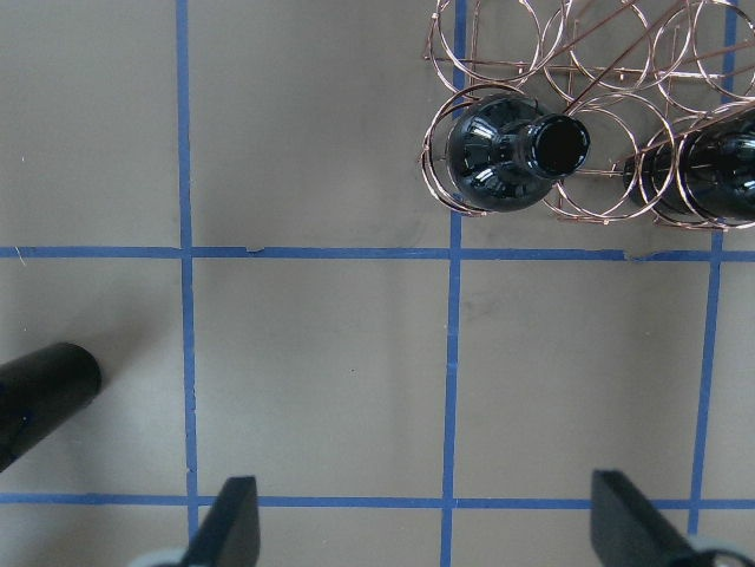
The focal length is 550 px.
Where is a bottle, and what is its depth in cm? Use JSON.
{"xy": [510, 148], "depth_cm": 29.1}
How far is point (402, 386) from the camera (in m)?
0.506
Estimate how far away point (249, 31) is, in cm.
47.0
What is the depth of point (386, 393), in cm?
50.7
